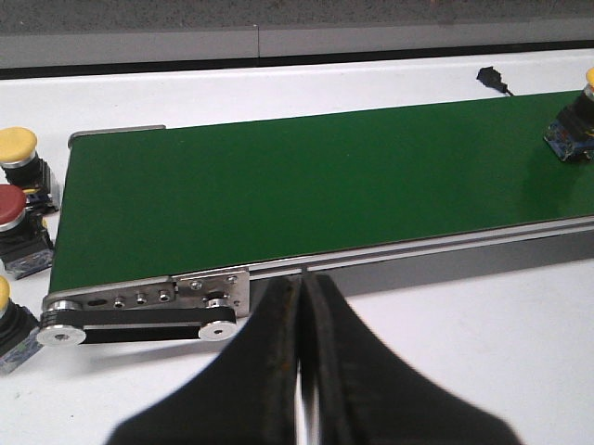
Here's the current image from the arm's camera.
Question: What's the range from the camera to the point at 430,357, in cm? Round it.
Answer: 35

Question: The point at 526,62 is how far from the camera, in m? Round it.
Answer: 0.63

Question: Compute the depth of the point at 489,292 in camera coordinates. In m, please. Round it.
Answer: 0.39

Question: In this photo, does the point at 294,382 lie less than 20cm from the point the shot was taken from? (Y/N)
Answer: Y

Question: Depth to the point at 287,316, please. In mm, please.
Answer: 94

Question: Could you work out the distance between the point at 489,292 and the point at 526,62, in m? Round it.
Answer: 0.39

